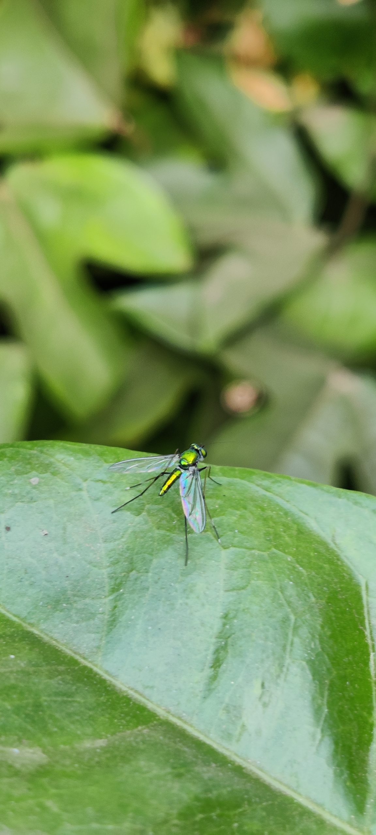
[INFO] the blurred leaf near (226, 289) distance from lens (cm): 17.3
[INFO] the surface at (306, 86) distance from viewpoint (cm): 19.8
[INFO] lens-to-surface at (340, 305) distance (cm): 17.8
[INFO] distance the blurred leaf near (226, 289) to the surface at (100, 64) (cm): 5.5
